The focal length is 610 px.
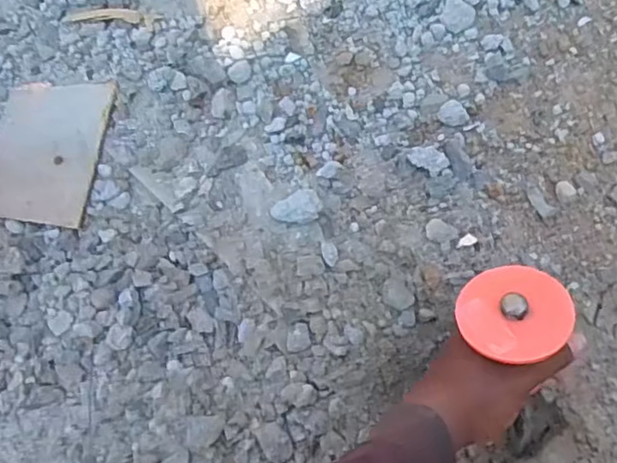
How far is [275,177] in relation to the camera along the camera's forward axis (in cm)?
61.4

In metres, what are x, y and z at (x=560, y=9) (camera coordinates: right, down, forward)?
(0.258, -0.227, 0.600)

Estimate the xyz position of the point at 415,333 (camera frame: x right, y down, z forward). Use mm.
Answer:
(98, 94, 559)

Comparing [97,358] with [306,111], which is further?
[306,111]

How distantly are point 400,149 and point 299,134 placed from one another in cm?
10.7

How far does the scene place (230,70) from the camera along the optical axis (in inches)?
25.19

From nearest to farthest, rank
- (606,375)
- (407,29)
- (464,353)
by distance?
(464,353), (606,375), (407,29)

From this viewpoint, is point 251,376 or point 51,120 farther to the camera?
point 51,120

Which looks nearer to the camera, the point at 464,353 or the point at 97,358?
the point at 464,353

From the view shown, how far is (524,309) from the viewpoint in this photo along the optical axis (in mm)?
412

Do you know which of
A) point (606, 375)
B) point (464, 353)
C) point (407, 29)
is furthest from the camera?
point (407, 29)

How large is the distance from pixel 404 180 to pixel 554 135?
15.2cm

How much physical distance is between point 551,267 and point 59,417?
1.508 ft

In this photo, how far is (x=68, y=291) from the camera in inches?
23.05

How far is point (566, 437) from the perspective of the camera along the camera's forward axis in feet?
1.75

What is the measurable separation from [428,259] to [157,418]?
0.28 meters

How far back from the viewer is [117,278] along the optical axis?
584mm

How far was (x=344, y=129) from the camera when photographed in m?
0.62

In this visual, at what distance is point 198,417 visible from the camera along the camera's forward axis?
534 millimetres

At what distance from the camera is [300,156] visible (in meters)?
0.62

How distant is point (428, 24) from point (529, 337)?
34.1 centimetres

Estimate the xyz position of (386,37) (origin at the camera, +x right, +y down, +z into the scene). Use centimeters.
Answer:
(8.0, -19.8, 60.8)

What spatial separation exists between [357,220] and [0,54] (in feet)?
1.39
